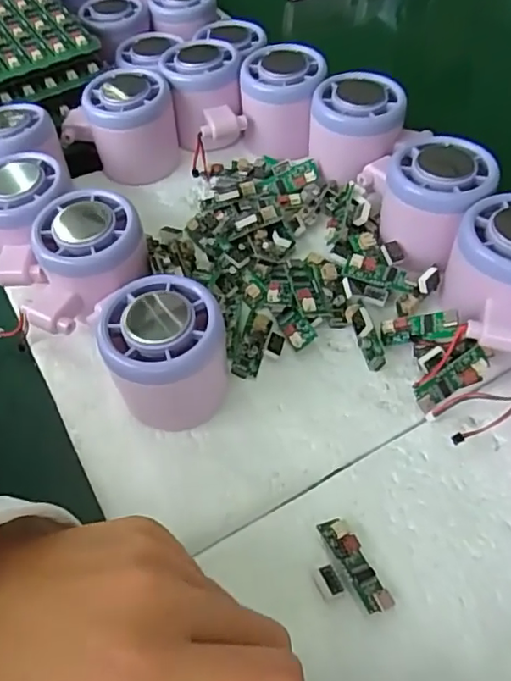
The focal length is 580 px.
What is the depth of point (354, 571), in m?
0.232
